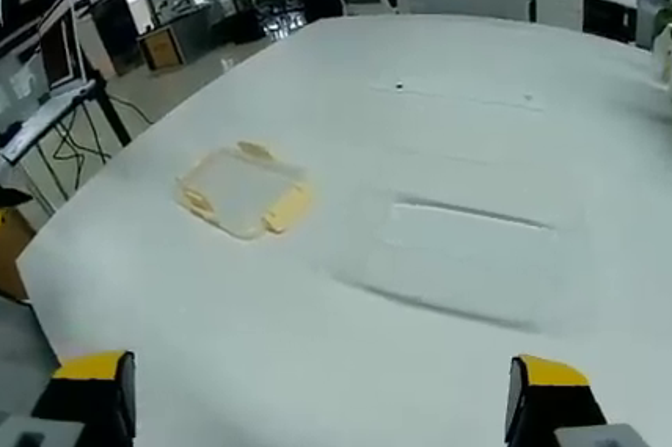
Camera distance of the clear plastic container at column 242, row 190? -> About 15.2 in.
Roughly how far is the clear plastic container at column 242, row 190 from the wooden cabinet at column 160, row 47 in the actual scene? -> About 209.2 in.
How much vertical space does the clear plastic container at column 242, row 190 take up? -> About 1.2 in.
